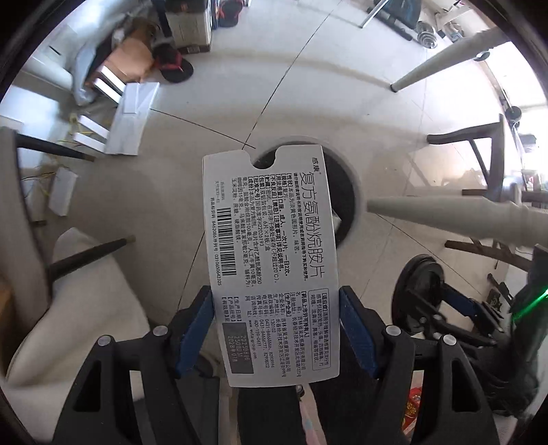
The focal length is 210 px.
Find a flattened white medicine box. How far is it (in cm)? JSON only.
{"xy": [270, 259], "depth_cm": 11.6}
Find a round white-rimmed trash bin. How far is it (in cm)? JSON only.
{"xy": [354, 178], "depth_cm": 35.8}
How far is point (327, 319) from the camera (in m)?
0.11
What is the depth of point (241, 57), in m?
0.53
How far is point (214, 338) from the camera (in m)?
0.63
